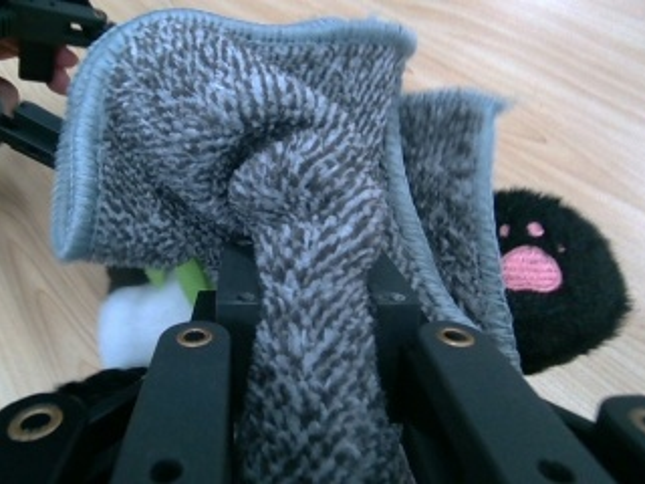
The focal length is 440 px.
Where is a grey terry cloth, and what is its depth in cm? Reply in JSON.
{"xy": [246, 134], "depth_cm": 8.6}
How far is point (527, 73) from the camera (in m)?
0.287
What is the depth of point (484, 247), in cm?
11.2
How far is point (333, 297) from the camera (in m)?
0.076
